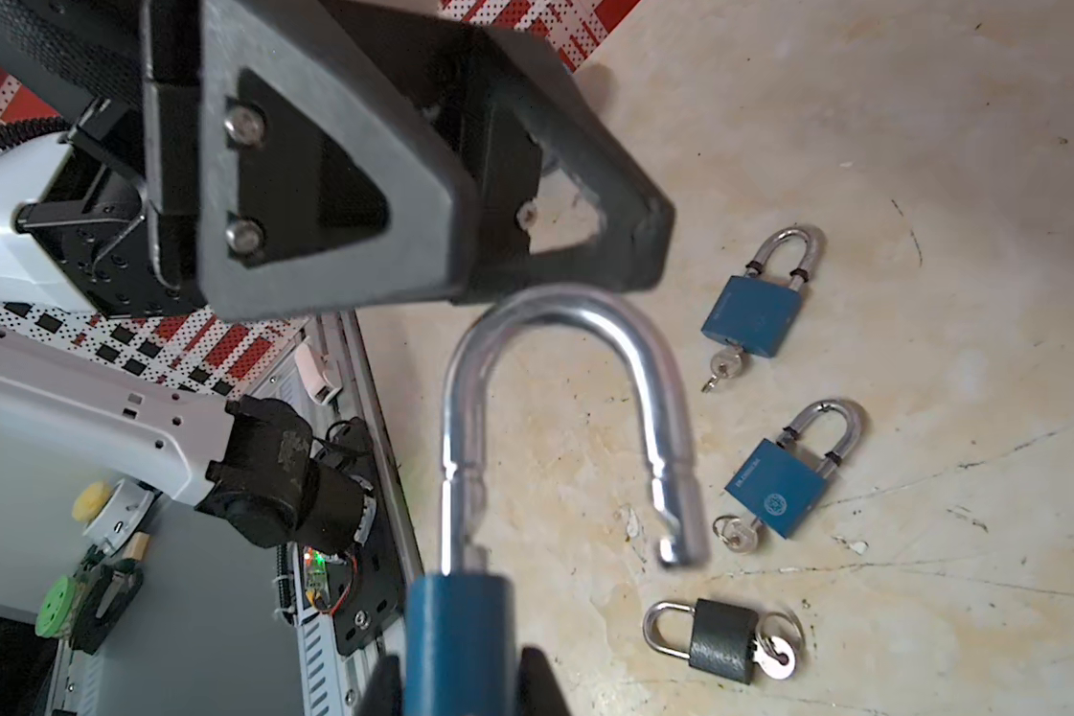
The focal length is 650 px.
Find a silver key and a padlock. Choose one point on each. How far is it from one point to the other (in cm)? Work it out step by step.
Silver key: pixel (727, 364), depth ~ 38.7 cm
Padlock: pixel (772, 484), depth ~ 33.0 cm
Gap in the image plane ~ 5.5 cm
Depth gap = 38.7 - 33.0 = 5.7 cm
Straight-line distance = sqrt(gap in the image plane**2 + depth gap**2) = sqrt(5.5**2 + 5.7**2) = 7.9 cm
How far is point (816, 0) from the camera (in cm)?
48.2
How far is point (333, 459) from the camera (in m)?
0.602
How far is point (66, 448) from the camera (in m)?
0.417
